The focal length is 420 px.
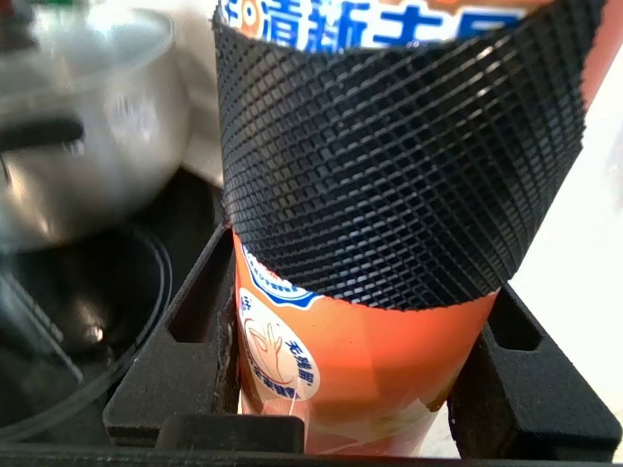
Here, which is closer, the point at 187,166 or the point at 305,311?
the point at 305,311

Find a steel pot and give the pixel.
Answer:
[26, 156]

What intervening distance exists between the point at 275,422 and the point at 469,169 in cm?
4.8

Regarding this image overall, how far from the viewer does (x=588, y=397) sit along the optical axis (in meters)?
0.08

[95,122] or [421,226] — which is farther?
[95,122]

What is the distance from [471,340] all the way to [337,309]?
0.03 m

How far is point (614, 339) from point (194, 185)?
0.34 meters

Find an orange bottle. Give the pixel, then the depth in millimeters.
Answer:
(402, 370), 77 millimeters

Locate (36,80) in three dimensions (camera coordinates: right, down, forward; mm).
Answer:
(-264, -147, 393)

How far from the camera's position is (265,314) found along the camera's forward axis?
78mm

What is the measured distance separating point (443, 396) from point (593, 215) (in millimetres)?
234

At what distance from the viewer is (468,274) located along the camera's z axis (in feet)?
0.22

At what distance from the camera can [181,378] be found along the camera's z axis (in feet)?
0.25

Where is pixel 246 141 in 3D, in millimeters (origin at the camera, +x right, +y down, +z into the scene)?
(-10, -14, 64)

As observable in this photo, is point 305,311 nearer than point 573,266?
Yes

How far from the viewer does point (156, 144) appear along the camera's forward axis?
1.125ft

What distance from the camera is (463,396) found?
96 mm

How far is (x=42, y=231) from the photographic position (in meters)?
0.31

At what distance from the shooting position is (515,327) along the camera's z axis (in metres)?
0.10
